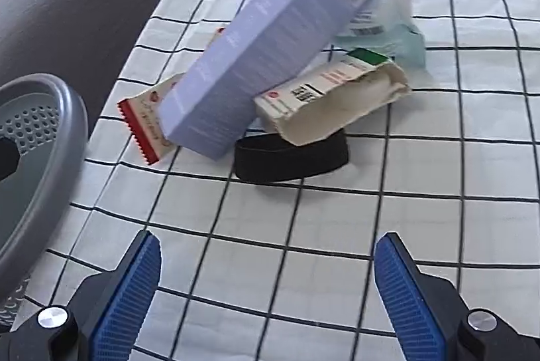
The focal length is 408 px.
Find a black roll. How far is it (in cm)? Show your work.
Position in the image: (291, 158)
Endpoints: (233, 160), (349, 155)
Apparent size = √((349 - 233)² + (160 - 155)²) = 116 px
True size ≈ 6.4 cm
Distance from the camera = focal length · true size / apparent size = 408 · 6.4 / 116 = 22.5 cm
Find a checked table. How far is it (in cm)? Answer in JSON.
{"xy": [533, 155], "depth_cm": 20.3}
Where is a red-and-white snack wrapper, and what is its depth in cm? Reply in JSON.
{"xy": [149, 122], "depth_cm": 26.8}
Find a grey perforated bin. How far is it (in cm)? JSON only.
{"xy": [56, 169], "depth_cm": 26.9}
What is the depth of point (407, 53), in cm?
26.7
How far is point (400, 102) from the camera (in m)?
0.253
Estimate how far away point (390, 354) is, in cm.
16.7
